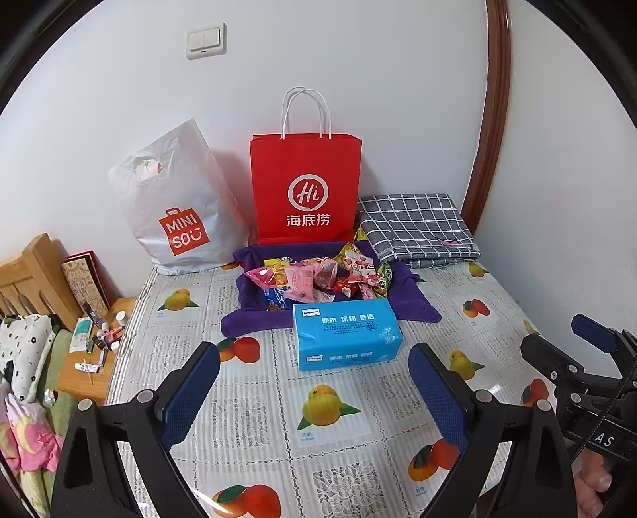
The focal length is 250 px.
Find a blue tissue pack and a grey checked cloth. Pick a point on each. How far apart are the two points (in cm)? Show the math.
Blue tissue pack: at (350, 333), depth ≈ 32.9 cm
Grey checked cloth: at (423, 231), depth ≈ 59.1 cm
Gap in the image plane ≈ 31.0 cm
Depth gap = 59.1 − 32.9 = 26.2 cm
Total distance = √(gap in the image plane² + depth gap²) = √(31.0² + 26.2²) = 40.6 cm
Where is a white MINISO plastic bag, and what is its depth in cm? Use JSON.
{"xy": [175, 198], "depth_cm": 38.6}
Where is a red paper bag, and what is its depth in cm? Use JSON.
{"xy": [303, 175], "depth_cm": 45.8}
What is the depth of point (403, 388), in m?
0.32
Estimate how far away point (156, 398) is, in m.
0.06
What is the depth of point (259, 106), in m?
0.43
